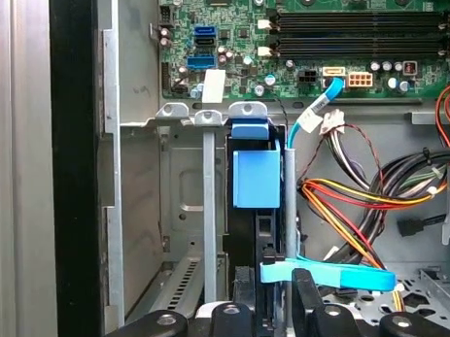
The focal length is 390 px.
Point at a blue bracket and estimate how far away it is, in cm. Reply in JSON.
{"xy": [333, 275], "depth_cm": 16.1}
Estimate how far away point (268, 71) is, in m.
0.309
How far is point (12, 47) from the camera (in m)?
0.336
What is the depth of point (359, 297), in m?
0.283
